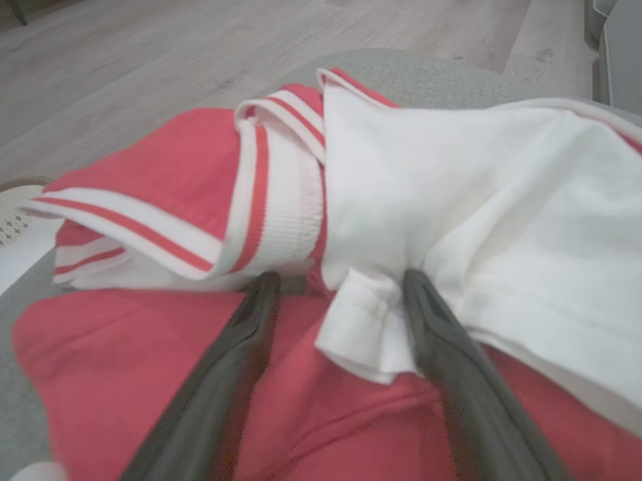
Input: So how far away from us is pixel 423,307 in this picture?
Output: 8.3 cm
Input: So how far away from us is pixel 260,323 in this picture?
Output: 8.2 cm
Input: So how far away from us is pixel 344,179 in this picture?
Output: 8.9 cm
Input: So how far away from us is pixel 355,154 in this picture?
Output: 9.5 cm
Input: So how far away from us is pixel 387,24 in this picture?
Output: 122.3 cm
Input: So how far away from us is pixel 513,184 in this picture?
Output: 9.0 cm
